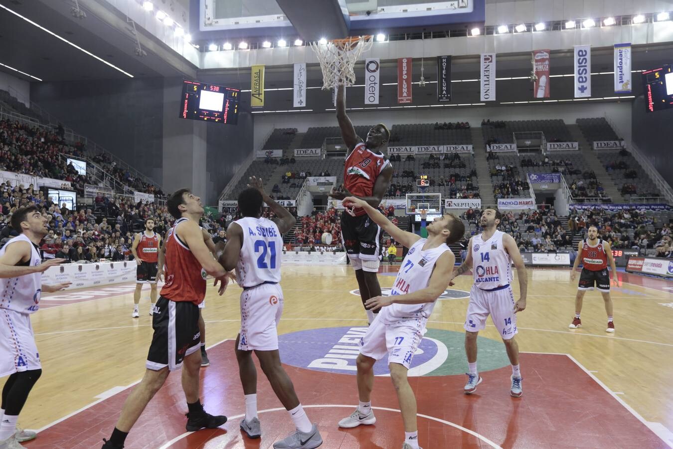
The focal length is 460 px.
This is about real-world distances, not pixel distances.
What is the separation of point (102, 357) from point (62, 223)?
41.2 ft

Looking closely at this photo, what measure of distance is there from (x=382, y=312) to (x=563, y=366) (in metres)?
3.53

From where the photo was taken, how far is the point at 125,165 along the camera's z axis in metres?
30.9

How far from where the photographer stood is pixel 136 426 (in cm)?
401

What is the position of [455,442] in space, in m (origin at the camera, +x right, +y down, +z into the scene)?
(0.97, 1.76, 3.74)

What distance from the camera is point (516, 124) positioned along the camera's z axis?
38250 millimetres

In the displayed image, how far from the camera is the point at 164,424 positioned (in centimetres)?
407

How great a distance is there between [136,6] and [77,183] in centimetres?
917

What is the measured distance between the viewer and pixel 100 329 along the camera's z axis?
8391 mm

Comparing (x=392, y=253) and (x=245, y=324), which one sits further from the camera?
(x=392, y=253)

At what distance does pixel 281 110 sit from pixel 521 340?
34.7m

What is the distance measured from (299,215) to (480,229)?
12856 mm

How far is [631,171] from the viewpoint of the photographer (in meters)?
32.8

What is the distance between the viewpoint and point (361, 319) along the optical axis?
9273 mm

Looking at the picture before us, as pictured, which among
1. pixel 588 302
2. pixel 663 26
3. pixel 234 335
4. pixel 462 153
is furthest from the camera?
pixel 462 153

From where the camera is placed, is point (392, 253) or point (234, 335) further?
point (392, 253)

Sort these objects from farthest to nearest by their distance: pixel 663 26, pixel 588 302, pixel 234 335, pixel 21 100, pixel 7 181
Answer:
1. pixel 21 100
2. pixel 663 26
3. pixel 7 181
4. pixel 588 302
5. pixel 234 335

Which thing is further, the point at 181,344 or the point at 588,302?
the point at 588,302

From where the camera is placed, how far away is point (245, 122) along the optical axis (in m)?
39.4

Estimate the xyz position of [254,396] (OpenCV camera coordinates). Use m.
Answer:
(-0.69, 1.47, 3.93)

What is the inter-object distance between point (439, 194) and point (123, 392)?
2430cm

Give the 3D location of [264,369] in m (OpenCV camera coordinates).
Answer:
(-0.57, 1.15, 3.65)

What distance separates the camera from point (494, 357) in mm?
6527
